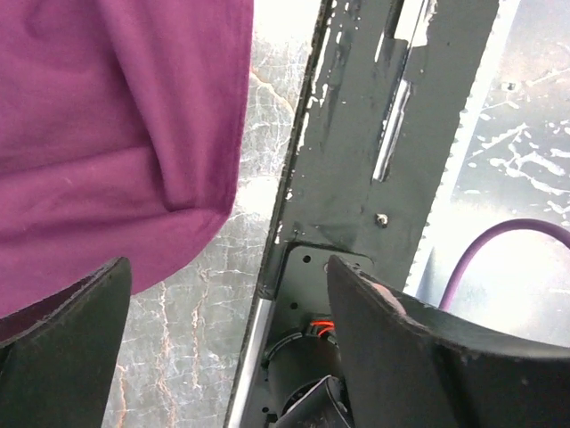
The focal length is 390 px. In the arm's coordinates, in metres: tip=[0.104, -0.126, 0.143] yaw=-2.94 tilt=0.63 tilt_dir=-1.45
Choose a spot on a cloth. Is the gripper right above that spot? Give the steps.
Cloth: at (46, 111)
Where the gripper would land: (218, 196)
Offset right in the image ≈ -0.113 m
Offset up in the image ≈ 0.058 m
Image right, in the arm's axes = (cos(yaw), sin(yaw)) = (cos(-2.94), sin(-2.94)) = (-0.980, -0.200)
Image up, in the arm's axes = (-sin(yaw), cos(yaw)) = (0.200, -0.980)
Move = offset right * image right + offset up * image up = -0.113 * (-0.980, -0.200) + 0.058 * (0.200, -0.980) = (0.122, -0.034) m
Target = tip + move = (0.104, -0.126) + (0.122, -0.034) = (0.226, -0.160) m
Length of the move = sqrt(0.122^2 + (-0.034)^2) = 0.127 m
Lined up (within 0.02 m)? 0.127 >= 0.02, so no
